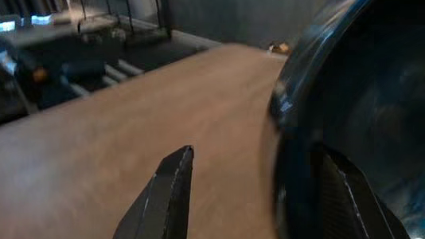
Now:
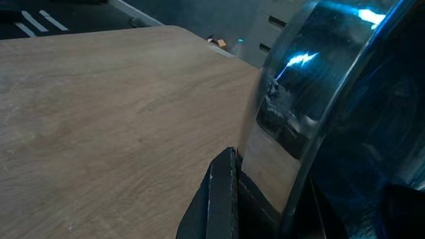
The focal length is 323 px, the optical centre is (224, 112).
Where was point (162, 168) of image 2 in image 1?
[234, 182]
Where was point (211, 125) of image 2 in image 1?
hidden
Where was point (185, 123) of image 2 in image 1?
[250, 135]
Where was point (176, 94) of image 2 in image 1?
[238, 109]
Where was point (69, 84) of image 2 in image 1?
[142, 121]
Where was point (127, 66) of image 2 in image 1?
[190, 93]
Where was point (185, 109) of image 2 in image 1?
[248, 121]
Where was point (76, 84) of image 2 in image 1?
[147, 120]
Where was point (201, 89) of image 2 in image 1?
[262, 98]
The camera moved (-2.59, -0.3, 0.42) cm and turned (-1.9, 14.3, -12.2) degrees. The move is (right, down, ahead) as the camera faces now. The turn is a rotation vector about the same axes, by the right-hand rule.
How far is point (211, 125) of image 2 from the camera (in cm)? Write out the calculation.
Same point in image 1: hidden, so can't triangulate
Depth ≈ 43.0 cm
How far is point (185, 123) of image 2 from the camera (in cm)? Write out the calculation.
Same point in image 1: (250, 135)
Lens distortion: small
With the camera's turn undone = (250, 135) rotated by (1.9, -14.3, 12.2) degrees = (165, 121)
Disparity in x = 165 - 185 = -20 px
Pixels from centre = 165 - 224 = -59 px
Depth = (focal length * move right - pixels from centre * move ahead) / disparity = (323 * (-2.59) - (-59) * 0.42) / (-20) = (-836.57 - (-24.78)) / (-20) = -811.79 / (-20) = 40.6 cm
